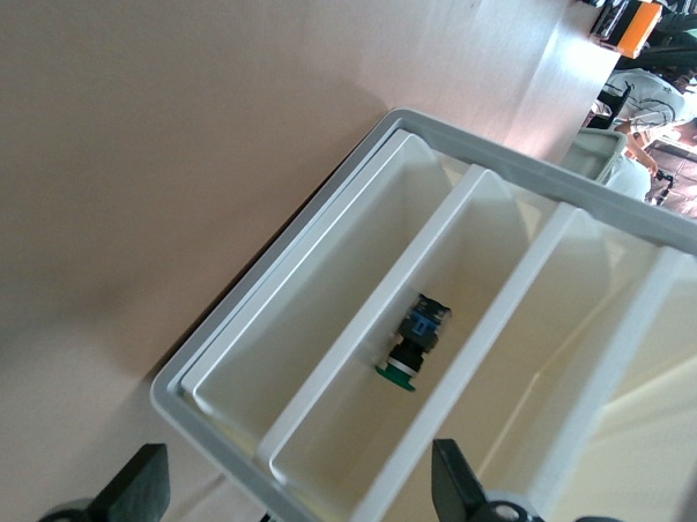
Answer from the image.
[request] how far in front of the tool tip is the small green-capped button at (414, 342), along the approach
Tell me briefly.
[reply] 196 millimetres in the pointing direction.
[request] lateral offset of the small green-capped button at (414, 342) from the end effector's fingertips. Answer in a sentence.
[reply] That's 77 millimetres right.
